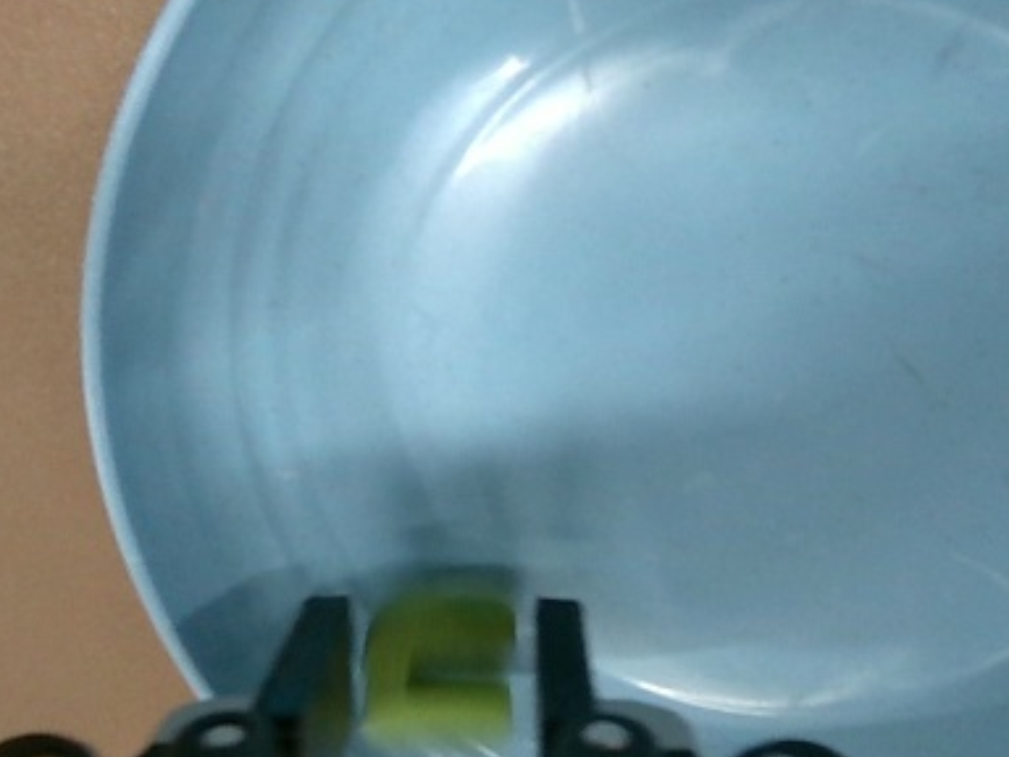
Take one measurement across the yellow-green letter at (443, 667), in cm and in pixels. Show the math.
Real size ≈ 2.1 cm
Edges: (366, 667), (505, 667)
Size in pixels = 505 - 366 = 139 px
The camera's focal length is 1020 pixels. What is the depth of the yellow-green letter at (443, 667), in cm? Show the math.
Distance from the camera = focal length * real size / size in pixels = 1020 * 2.1 / 139 = 15.4 cm
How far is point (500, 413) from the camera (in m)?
0.162
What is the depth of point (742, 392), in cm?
15.5
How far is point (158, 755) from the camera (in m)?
0.120
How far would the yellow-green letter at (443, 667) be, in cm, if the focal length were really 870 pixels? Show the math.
Distance from the camera = focal length * real size / size in pixels = 870 * 2.1 / 139 = 13.1 cm
